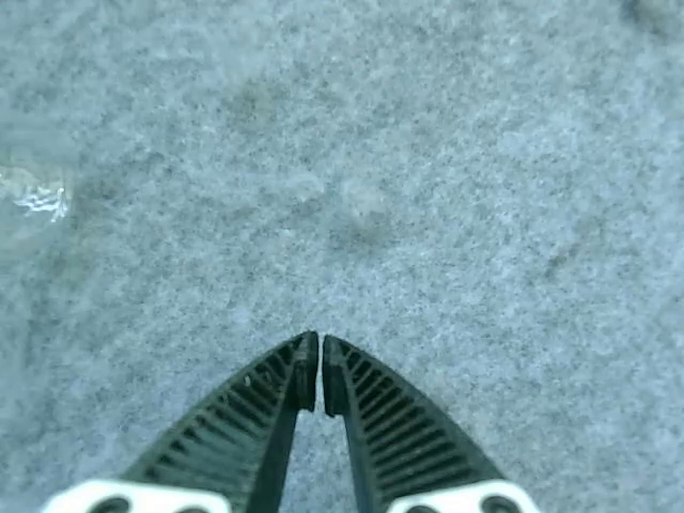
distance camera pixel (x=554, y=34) 0.159 m.
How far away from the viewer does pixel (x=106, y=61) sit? 0.163 m.
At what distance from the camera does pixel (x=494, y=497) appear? 0.074 m.
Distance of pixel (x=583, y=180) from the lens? 0.149 m.
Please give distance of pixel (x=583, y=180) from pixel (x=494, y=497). 0.108 m.
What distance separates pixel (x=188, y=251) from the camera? 0.149 m.
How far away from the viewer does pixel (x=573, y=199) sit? 0.148 m.
